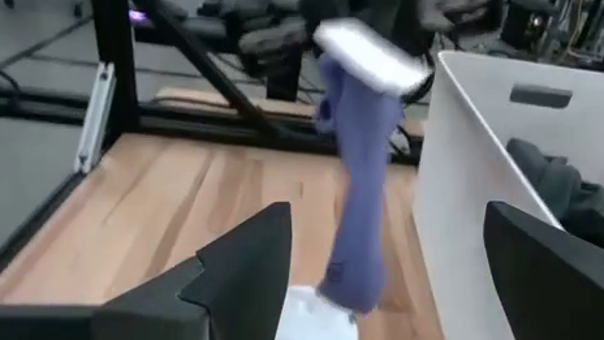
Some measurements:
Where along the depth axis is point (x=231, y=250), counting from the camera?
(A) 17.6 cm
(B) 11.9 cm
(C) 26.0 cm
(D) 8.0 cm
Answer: D
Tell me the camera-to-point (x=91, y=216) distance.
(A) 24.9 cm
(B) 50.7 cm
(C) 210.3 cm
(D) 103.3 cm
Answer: B
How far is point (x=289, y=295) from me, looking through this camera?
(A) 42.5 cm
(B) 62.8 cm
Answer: A
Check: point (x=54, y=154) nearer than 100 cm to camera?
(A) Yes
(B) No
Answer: A
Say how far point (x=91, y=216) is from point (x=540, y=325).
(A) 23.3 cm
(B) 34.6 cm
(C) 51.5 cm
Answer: C
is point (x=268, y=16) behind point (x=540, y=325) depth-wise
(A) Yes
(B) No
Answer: A
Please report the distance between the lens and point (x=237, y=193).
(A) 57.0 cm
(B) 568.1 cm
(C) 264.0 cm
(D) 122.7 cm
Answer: A
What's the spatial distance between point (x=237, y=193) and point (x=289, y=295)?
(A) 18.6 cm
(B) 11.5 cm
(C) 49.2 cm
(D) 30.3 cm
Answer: A
